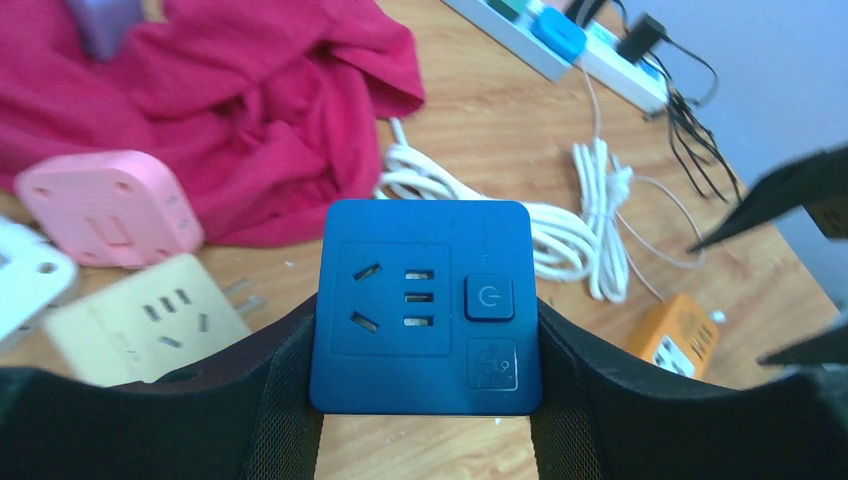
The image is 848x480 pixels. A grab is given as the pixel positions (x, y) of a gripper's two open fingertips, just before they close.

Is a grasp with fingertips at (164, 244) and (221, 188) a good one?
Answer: No

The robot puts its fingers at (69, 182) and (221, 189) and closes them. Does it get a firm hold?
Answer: No

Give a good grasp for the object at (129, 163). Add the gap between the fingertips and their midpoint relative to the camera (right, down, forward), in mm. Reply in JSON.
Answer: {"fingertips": [[104, 209], [164, 148]], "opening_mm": 40, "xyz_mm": [-129, -29, 187]}

